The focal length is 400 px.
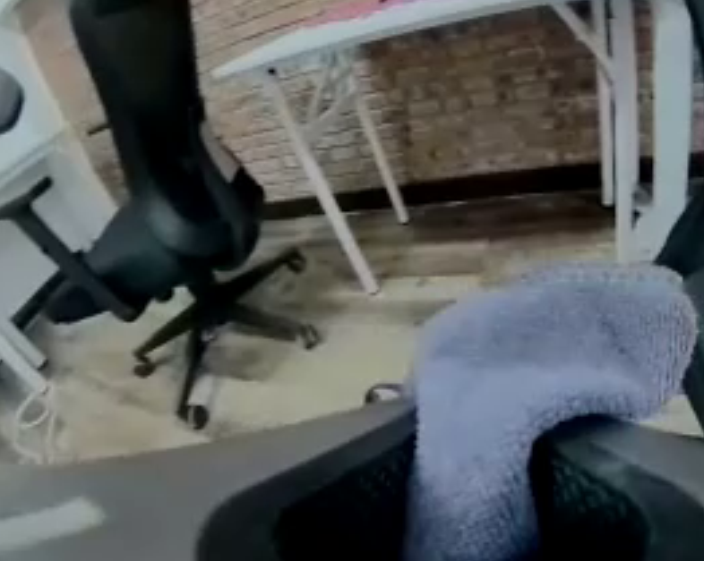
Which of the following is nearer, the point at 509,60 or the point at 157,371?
the point at 509,60

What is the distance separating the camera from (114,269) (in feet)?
3.006

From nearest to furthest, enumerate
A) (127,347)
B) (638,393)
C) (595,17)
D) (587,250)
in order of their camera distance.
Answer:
(638,393)
(595,17)
(587,250)
(127,347)

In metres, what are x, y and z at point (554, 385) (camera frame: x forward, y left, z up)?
(0.081, -0.043, -0.025)

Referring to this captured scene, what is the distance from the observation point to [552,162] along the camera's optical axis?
1.124 meters

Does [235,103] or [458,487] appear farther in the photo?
[235,103]

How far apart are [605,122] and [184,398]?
1345 mm

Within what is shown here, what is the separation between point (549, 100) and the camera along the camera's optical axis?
3.254 feet

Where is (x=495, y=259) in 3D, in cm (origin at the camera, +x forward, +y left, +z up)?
(109.8, -40.3, 5.4)

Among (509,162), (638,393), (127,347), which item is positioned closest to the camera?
(638,393)

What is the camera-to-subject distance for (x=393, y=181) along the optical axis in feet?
4.273

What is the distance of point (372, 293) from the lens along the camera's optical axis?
47.87 inches

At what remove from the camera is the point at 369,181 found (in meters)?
1.467

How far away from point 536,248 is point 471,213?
300 millimetres

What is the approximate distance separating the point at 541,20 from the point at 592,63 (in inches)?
7.51

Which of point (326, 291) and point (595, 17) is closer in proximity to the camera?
point (595, 17)

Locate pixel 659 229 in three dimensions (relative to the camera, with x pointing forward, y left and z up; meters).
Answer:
(0.618, -0.579, 0.081)

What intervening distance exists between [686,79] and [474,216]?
34.29 inches

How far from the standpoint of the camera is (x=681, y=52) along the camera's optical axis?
1.270 feet

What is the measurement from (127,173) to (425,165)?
90.3 centimetres

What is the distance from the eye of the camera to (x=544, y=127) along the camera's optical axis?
1056mm

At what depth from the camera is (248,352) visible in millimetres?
1256

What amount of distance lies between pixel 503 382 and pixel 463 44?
1.163m
